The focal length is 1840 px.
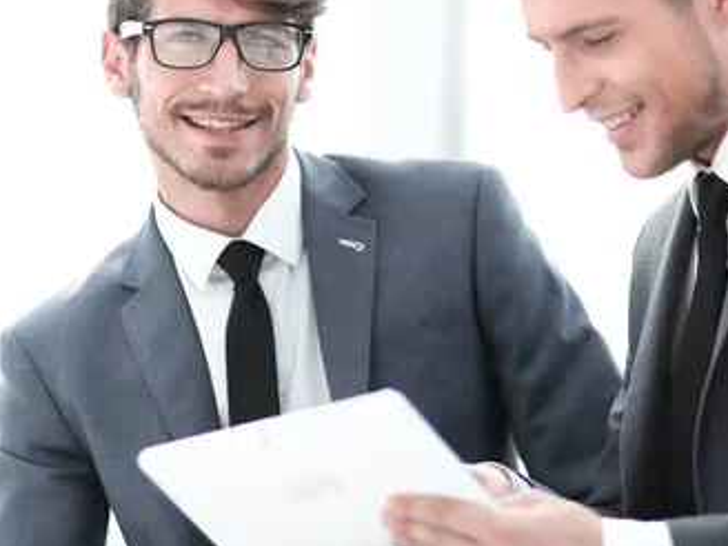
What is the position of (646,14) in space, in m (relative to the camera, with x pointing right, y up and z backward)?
(0.31, 0.28, -1.97)

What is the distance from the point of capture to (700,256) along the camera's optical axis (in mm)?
2012

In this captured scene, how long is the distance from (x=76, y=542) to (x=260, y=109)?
0.67 meters

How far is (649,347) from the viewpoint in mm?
2075

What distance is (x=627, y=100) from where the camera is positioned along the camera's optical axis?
2.00 m

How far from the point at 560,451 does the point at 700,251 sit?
53 centimetres

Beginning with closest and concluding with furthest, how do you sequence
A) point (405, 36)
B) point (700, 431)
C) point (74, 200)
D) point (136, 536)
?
point (700, 431), point (136, 536), point (405, 36), point (74, 200)

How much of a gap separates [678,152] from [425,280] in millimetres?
642

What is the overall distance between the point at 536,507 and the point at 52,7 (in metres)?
3.32

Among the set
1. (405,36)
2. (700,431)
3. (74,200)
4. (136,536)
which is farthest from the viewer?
(74,200)

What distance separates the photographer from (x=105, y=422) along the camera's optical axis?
2567 millimetres

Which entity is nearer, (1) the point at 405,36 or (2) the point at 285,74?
(2) the point at 285,74

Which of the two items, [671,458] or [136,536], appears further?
[136,536]

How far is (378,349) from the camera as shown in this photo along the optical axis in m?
2.54

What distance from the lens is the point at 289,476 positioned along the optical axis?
172 centimetres

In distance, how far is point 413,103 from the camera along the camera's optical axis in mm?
3526

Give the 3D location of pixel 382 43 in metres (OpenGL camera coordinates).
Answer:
(0.04, 0.44, -3.52)

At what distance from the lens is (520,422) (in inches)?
100

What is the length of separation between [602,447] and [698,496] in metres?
0.57

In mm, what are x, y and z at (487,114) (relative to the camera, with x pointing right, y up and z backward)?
(237, 305, -3526)

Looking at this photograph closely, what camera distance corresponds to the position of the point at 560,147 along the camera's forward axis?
11.1ft

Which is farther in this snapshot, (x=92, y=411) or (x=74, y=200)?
(x=74, y=200)

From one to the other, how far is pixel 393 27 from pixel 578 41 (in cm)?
154
